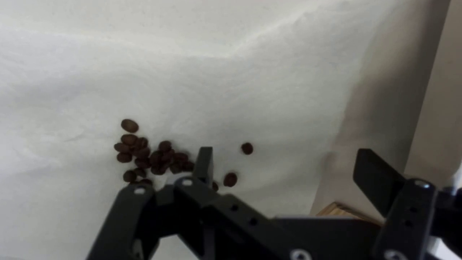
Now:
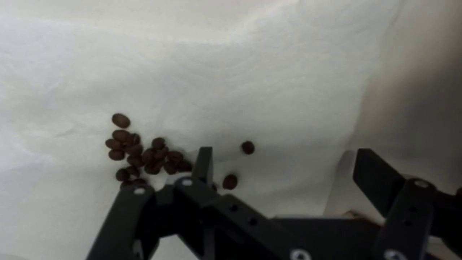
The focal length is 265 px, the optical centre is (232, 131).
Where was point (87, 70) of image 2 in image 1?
[99, 79]
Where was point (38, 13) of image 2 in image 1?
[54, 26]
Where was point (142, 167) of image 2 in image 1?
[149, 169]
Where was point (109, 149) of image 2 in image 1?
[117, 152]
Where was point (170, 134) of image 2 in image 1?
[176, 137]
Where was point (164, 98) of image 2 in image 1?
[172, 105]
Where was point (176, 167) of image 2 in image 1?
[181, 167]
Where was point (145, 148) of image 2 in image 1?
[152, 150]
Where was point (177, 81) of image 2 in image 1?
[184, 89]
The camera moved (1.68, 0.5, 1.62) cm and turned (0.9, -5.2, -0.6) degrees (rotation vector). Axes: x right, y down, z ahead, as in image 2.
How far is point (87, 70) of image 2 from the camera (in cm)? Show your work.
In image 1: (99, 79)
Lens distortion: small
With the camera's turn undone = (99, 79) rotated by (-0.9, 5.2, 0.6) degrees = (129, 84)
Parallax in x = 129 - 87 = 42 px
Pixels from centre = 129 - 232 = -103 px
Depth = (focal length · move right - pixels from centre · move ahead) / parallax = (265 · 1.68 - (-103) · 1.62) / 42 = (445.2 - (-166.86)) / 42 = 612.06 / 42 = 14.6 cm
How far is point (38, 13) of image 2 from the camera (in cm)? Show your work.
In image 1: (54, 26)
Lens distortion: small
With the camera's turn undone = (54, 26) rotated by (-0.9, 5.2, 0.6) degrees = (89, 35)
Parallax in x = 89 - 38 = 51 px
Pixels from centre = 89 - 232 = -143 px
Depth = (focal length · move right - pixels from centre · move ahead) / parallax = (265 · 1.68 - (-143) · 1.62) / 51 = (445.2 - (-231.66)) / 51 = 676.86 / 51 = 13.3 cm
